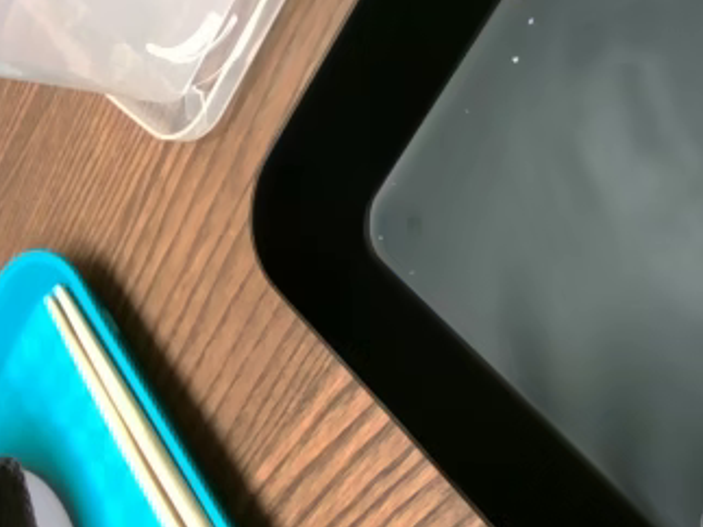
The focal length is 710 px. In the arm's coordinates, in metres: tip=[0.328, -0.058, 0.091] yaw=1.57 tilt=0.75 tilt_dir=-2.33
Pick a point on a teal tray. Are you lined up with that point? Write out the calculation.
Teal tray: at (14, 410)
Where the gripper would land if lowered straight down: (589, 399)
Gap right in the image ≈ -0.272 m
Gap up in the image ≈ -0.032 m
Image right, in the arm's axes = (cos(yaw), sin(yaw)) = (cos(1.57), sin(1.57)) = (0.001, 1.000)
Image up, in the arm's axes = (-sin(yaw), cos(yaw)) = (-1.000, 0.001)
Move = gap right · image right + gap up · image up = -0.272 · (0.001, 1.000) + (-0.032) · (-1.000, 0.001) = (0.032, -0.272) m
New position = tip + move = (0.328, -0.058) + (0.032, -0.272) = (0.360, -0.330) m
Length of the move = √(0.032² + (-0.272)²) = 0.274 m
Lined up (within 0.02 m)? 0.274 ≥ 0.02, so no
